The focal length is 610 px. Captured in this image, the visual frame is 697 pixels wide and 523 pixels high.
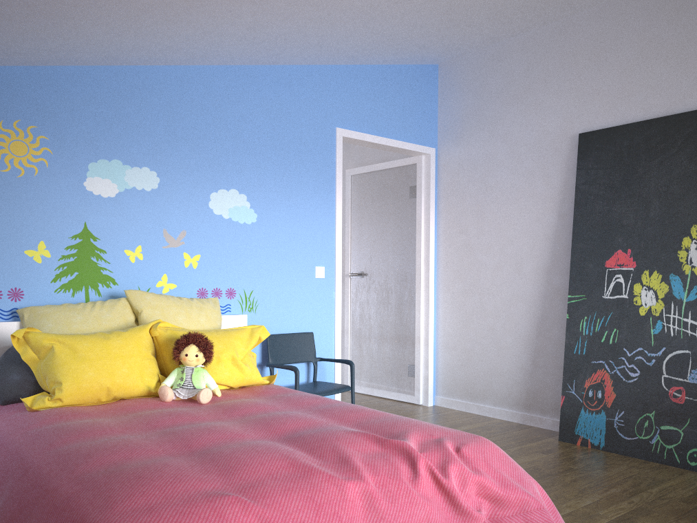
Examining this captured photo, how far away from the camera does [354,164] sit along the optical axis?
5950 mm

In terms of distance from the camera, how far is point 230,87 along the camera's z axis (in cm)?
391

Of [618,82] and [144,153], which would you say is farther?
[618,82]

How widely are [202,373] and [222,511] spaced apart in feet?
4.43

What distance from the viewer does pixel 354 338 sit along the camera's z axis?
5.61 metres

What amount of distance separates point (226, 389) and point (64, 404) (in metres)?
0.77

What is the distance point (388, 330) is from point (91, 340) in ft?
9.82

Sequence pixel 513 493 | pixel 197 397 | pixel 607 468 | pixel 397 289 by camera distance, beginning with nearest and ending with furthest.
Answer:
1. pixel 513 493
2. pixel 197 397
3. pixel 607 468
4. pixel 397 289

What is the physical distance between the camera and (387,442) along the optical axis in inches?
80.5

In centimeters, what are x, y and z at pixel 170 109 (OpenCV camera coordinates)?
(-105, -89, 365)

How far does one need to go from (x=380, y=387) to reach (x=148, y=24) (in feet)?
11.6

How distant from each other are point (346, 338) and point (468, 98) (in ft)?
7.75

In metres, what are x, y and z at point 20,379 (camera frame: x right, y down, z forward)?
(-1.48, 0.53, 2.72)

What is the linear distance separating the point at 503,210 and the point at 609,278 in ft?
3.42

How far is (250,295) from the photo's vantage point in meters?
3.95

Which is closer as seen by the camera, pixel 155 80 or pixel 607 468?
pixel 607 468

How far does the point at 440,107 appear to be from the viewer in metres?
5.10

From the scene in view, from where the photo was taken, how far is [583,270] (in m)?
3.92

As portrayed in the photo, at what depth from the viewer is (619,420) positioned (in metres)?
3.60

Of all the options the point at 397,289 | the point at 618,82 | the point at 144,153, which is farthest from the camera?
the point at 397,289

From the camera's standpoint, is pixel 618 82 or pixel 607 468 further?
pixel 618 82

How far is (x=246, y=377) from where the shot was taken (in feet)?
10.1

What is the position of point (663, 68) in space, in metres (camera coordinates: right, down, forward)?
(1.88, -1.15, 3.71)
